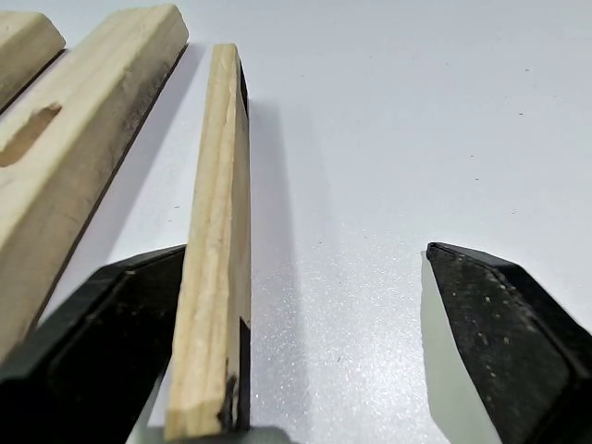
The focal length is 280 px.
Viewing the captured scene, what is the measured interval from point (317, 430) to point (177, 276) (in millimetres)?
59

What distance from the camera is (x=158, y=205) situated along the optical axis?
117mm

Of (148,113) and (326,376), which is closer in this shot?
(326,376)

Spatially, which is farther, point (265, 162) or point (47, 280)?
point (265, 162)

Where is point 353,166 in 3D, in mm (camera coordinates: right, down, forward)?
(21, -31, 124)

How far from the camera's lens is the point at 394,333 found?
8.9 cm

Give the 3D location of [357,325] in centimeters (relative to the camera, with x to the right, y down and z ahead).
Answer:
(1.6, 2.9, 9.1)

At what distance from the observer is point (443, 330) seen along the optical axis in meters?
0.089

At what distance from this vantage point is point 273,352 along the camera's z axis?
87 millimetres

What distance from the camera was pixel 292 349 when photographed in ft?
0.286

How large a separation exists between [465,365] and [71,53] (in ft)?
0.724

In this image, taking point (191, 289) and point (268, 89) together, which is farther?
point (268, 89)

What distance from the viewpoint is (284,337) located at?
0.089 meters

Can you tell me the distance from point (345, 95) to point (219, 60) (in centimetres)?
6.5

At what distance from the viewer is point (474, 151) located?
0.411ft

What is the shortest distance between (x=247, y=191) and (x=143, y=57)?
0.323ft

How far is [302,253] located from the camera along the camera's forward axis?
10.4 centimetres
